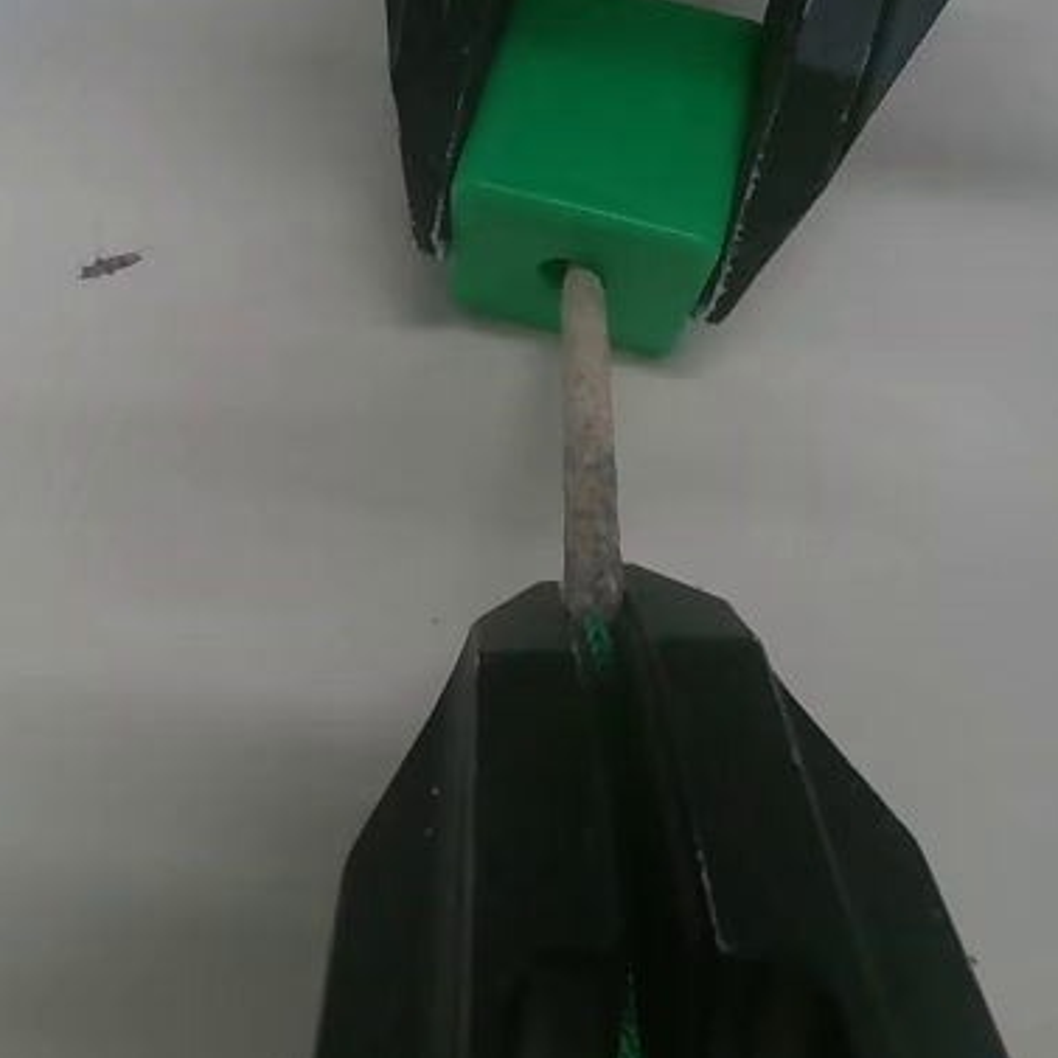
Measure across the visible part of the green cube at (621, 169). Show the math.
Actual size: about 2.7 cm
Opposite edges: (472, 132), (733, 198)
Size in the image = sqrt((733 - 472)^2 + (198 - 132)^2) = 269 px
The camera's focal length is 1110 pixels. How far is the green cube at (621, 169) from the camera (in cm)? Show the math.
Depth = focal length * actual size / size in the image = 1110 * 2.7 / 269 = 11.1 cm
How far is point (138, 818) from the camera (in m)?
0.114
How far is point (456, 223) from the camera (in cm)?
11.6
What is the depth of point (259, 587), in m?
0.124
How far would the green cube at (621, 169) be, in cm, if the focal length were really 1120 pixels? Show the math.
Depth = focal length * actual size / size in the image = 1120 * 2.7 / 269 = 11.2 cm
